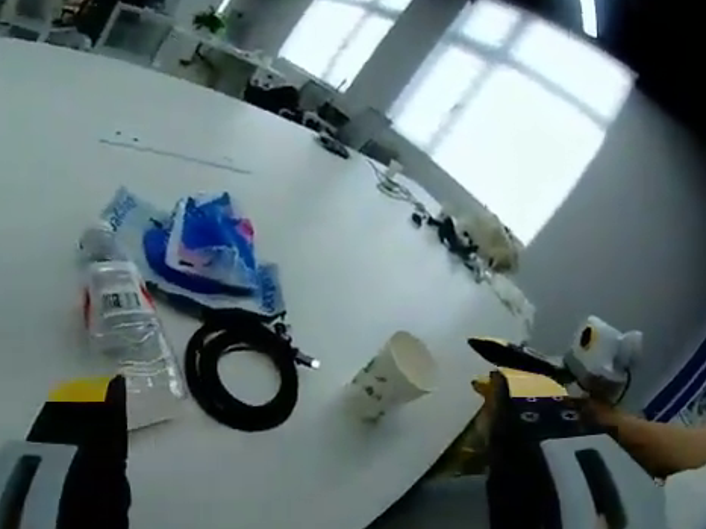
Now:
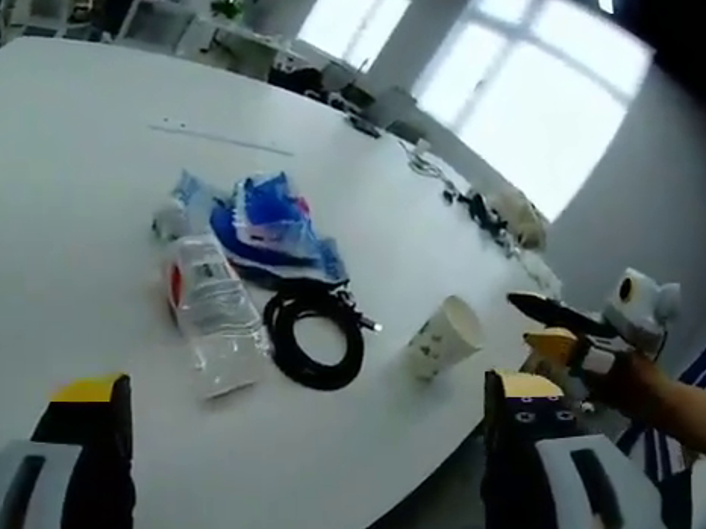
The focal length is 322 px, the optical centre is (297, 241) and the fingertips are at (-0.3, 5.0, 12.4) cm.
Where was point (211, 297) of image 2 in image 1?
[118, 330]
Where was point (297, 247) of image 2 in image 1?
[230, 275]
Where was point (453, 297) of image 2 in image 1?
[402, 333]
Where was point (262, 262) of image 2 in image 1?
[192, 290]
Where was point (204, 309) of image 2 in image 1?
[109, 342]
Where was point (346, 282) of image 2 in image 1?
[282, 314]
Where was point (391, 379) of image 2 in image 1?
[330, 420]
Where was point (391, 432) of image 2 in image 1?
[331, 475]
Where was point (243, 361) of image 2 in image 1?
[159, 397]
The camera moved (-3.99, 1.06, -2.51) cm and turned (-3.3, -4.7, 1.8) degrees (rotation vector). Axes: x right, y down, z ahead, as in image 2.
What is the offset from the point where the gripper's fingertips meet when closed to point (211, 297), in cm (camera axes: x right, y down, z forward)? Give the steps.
Match in image 1: (118, 330)
Lens distortion: too large to triangulate
Estimated depth: about 22.1 cm
Right of the camera: about -6.1 cm
Down from the camera: about 4.0 cm
Offset = (right, down, depth) - fingertips = (-6.1, 4.0, 22.1) - (-0.3, 5.0, 12.4) = (-5.8, -1.0, 9.7) cm
Between the fingers? no
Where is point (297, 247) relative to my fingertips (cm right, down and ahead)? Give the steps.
Match in image 1: (230, 275)
Lens distortion: small
Corrected for the turn = (230, 275) rotated by (3.3, 4.7, -1.8) degrees = (258, 258)
Shift in x = 258 - 297 = -39 px
Pixels from centre = 258 - 297 = -39 px
Depth = (focal length * move right - pixels from centre * move ahead) / shift = (322 * (-3.99) - (-39) * (-2.51)) / (-39) = (-1284.78 - 97.89) / (-39) = -1382.67 / (-39) = 35.5 cm
Right of the camera = (x - centre x) * depth / focal length = (297 - 297) * 35.5 / 322 = 0.0 cm
Down from the camera = (y - centre y) * depth / focal length = (247 - 241) * 35.5 / 322 = 0.7 cm
Offset = (right, down, depth) - fingertips = (0.0, 0.7, 35.5) - (-0.3, 5.0, 12.4) = (0.3, -4.3, 23.1) cm
Between the fingers? no
